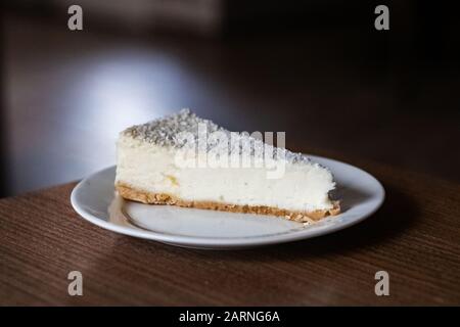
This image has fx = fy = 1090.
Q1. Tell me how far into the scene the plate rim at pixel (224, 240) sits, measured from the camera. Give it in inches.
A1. Depth: 22.2 inches.

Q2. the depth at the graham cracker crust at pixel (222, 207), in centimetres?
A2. Its depth is about 64.9 centimetres.

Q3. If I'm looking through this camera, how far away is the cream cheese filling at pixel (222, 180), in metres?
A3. Maybe 0.651 metres.

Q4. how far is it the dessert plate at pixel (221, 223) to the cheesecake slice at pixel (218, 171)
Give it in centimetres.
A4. About 4.3 centimetres.

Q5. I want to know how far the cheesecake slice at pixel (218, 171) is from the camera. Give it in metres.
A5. Somewhere near 0.648 metres.

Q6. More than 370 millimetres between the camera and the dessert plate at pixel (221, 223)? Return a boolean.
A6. true

